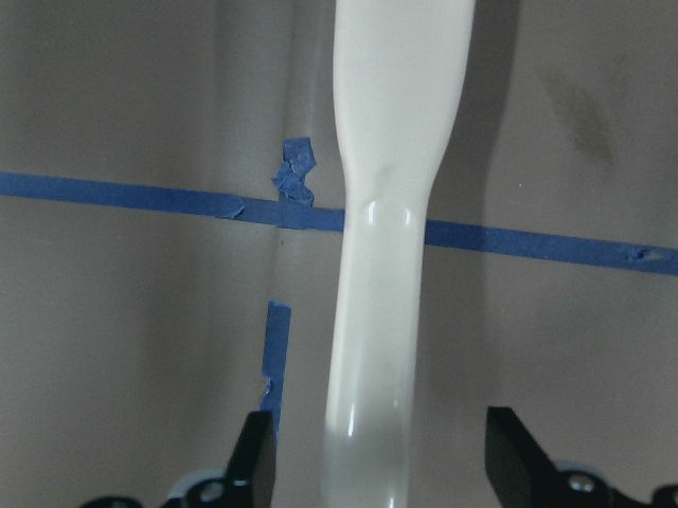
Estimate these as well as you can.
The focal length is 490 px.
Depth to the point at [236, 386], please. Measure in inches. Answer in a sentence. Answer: The point at [236, 386] is at a depth of 8.4 in.
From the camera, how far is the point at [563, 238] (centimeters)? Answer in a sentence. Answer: The camera sees the point at [563, 238] at a depth of 18.7 cm.
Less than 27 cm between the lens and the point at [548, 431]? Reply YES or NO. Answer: YES
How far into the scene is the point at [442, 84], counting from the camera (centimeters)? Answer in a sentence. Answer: The z-distance from the camera to the point at [442, 84] is 13.5 cm.
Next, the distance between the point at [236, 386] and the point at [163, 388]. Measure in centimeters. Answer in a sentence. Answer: The point at [163, 388] lies at a distance from the point at [236, 386] of about 3.4 cm.
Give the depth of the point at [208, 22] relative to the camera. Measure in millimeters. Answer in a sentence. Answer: The camera sees the point at [208, 22] at a depth of 189 mm.
